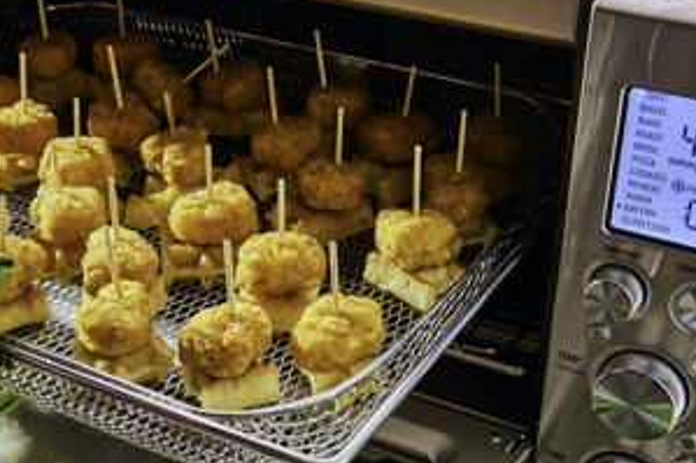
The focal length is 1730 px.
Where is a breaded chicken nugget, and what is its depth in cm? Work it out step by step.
Position in the image: (336, 333)
Endpoints: (292, 352), (380, 315)
Size in the image = √((380 − 292)² + (352 − 315)²) = 95 px
Real size ≈ 4.5 cm
Depth = focal length × real size / size in the image = 1730 × 4.5 / 95 = 81.9 cm
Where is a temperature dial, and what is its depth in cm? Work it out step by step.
Position in the image: (638, 396)
Endpoints: (592, 387), (685, 403)
Size in the image = √((685 − 592)² + (403 − 387)²) = 94 px
Real size ≈ 4.1 cm
Depth = focal length × real size / size in the image = 1730 × 4.1 / 94 = 75.5 cm
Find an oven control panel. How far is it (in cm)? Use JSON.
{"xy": [678, 273], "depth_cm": 72.4}
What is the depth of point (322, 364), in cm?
80.7
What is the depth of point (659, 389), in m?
0.746
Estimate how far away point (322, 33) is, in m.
0.949
